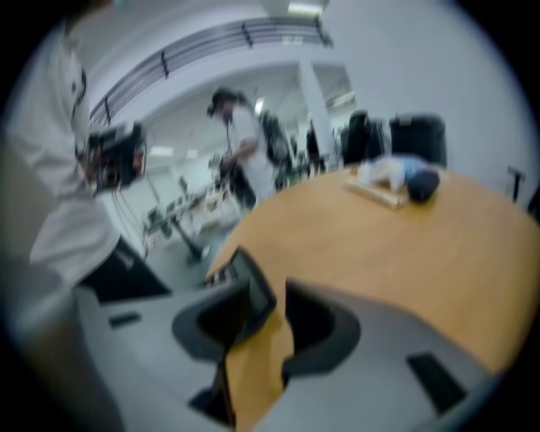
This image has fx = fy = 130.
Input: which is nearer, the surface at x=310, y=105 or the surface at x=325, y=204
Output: the surface at x=325, y=204
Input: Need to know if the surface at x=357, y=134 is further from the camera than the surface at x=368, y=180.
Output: yes
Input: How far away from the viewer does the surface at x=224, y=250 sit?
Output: 11.6 inches
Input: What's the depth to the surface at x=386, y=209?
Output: 8.7 inches
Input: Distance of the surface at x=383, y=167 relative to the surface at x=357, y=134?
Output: 41.5 inches
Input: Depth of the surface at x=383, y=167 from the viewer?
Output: 10.9 inches
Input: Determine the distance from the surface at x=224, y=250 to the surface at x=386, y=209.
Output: 15.2 inches
